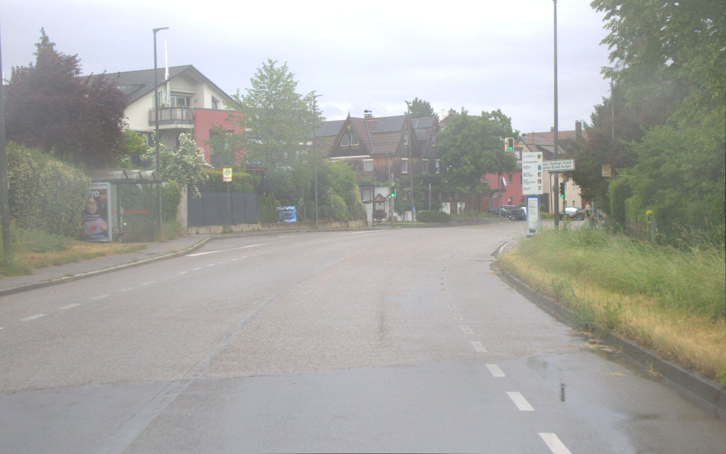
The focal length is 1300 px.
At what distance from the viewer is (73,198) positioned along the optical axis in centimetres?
4122

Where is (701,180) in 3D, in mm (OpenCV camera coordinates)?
(9188, -1131, 34854)

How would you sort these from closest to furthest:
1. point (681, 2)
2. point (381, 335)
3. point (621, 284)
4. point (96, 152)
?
point (381, 335) → point (621, 284) → point (681, 2) → point (96, 152)

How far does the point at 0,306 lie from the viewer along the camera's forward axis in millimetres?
18238

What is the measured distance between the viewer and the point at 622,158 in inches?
2508

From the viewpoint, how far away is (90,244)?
3796cm

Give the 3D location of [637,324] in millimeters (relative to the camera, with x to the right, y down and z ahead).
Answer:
(3002, 1101, 14044)

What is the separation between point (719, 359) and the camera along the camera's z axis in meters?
10.6

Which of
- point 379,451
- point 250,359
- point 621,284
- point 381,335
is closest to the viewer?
point 379,451

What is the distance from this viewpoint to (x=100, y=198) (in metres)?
44.3

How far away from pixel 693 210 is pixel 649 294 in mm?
16828

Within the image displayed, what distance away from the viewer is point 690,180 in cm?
3534

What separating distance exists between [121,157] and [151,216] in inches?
194

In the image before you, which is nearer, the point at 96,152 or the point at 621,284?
the point at 621,284

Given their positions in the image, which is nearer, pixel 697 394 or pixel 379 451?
pixel 379 451

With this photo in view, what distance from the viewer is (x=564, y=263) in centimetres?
2568

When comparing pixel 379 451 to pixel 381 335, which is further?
pixel 381 335

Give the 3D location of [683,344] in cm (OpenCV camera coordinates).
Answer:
(298, 112, 1196)

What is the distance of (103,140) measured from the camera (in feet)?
151

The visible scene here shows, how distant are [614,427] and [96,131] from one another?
38.3 m

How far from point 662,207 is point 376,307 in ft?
81.0

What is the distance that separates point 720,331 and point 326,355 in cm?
400

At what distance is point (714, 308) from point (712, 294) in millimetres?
452
